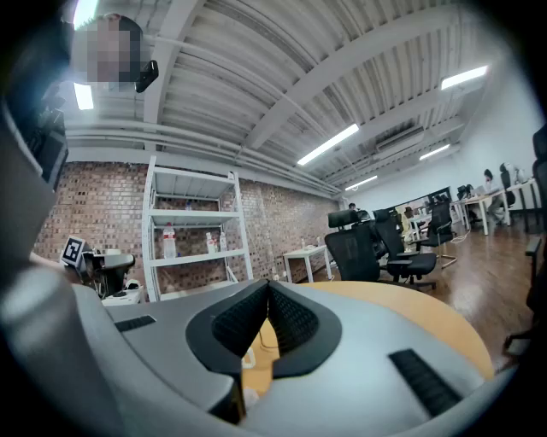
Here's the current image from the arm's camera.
Question: how about the point at 369,206, is it farther than 5.4 metres from the camera
(Y/N)
Answer: N

Question: The point at 371,270 from the point at 369,206, distance?
Answer: about 3.7 metres

Question: Estimate how far from the lens the point at 371,270 is.
Answer: about 1.0 metres

Question: What's the camera depth reading for the point at 193,239?
Answer: about 1.6 metres

Question: Tell which is farther away: the point at 239,182 or the point at 321,195.
Answer: the point at 321,195

Question: What distance separates the point at 229,113 from the camera?
Answer: about 1.5 metres

Question: Is the point at 314,171 more distant from the camera than 7.2 metres? (Y/N)
Answer: N

